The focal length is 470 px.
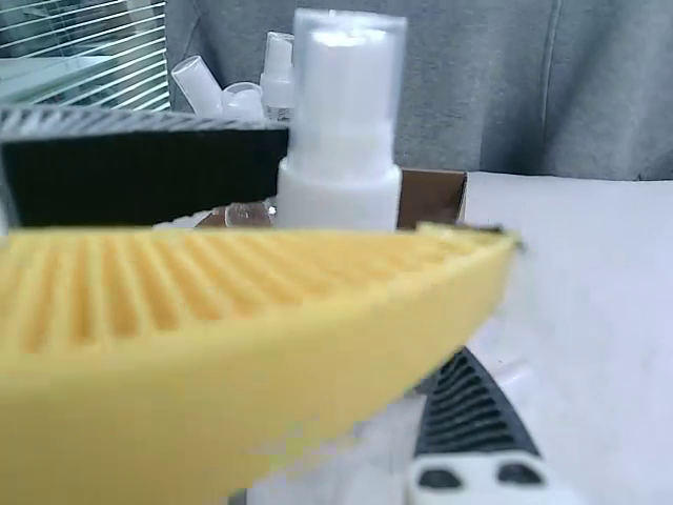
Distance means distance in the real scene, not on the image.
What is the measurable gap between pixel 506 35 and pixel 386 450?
33.2 cm

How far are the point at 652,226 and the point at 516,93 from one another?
0.530 feet

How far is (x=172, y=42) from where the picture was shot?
0.494 metres

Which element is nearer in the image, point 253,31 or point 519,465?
point 519,465

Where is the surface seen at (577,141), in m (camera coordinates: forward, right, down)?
(0.405, 0.197, -0.095)

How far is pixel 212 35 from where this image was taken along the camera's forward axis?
0.476m

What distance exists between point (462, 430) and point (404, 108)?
37.1 cm

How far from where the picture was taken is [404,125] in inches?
16.91

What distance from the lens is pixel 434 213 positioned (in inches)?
13.69

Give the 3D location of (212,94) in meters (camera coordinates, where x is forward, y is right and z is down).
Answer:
(0.246, -0.069, -0.082)

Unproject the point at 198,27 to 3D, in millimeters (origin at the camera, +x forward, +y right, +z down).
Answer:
(488, -151, -230)

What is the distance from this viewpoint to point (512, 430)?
86 mm

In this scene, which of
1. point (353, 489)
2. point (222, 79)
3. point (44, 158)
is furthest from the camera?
point (222, 79)

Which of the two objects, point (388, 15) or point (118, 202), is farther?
point (388, 15)

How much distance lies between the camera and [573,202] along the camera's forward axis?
1.223 feet

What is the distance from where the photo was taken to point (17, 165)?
0.073 metres

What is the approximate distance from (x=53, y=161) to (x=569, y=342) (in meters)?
0.257

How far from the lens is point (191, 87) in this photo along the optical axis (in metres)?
0.245

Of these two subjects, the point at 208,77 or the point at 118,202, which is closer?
the point at 118,202

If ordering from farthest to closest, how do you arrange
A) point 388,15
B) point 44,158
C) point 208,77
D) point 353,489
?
point 388,15
point 208,77
point 353,489
point 44,158

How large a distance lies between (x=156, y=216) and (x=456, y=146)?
1.232 ft

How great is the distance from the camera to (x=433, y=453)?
3.31 inches
